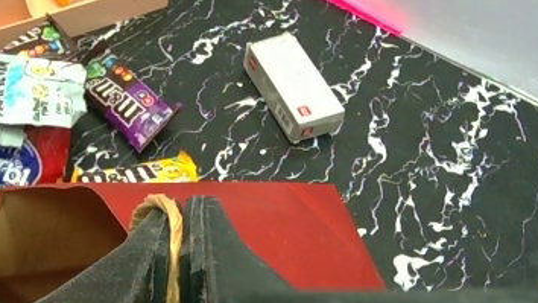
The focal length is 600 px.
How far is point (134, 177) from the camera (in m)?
0.522
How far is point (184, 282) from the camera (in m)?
0.108
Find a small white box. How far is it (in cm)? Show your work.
Position in the image: (304, 107)
Edges: (268, 104), (318, 72)
Span in pixels = sqrt((318 - 268)^2 + (104 - 72)^2) = 59 px
Physical span: about 6.1 cm
Depth = focal length * physical span / span in pixels = 600 * 6.1 / 59 = 62.0 cm
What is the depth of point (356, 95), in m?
0.654
